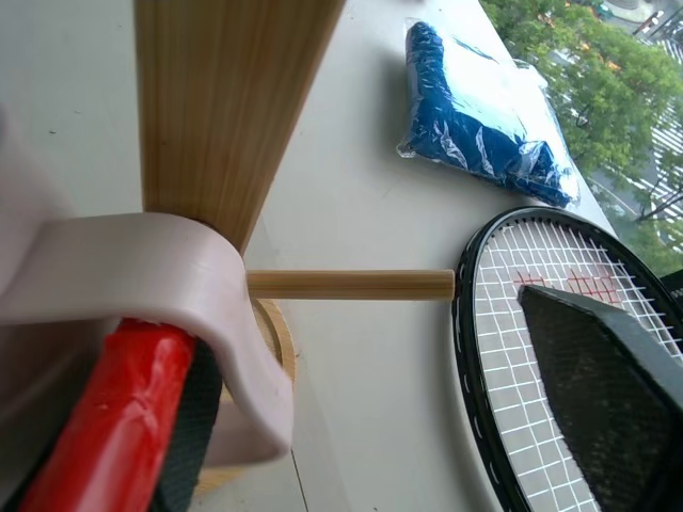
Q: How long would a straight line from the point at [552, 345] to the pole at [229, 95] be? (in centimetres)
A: 7.8 cm
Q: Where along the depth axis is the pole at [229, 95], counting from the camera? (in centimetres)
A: 6.2 cm
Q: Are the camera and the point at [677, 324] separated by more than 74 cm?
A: No
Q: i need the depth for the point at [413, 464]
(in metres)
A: 0.231 m
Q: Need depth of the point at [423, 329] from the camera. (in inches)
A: 10.9 in
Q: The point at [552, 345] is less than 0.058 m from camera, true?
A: No
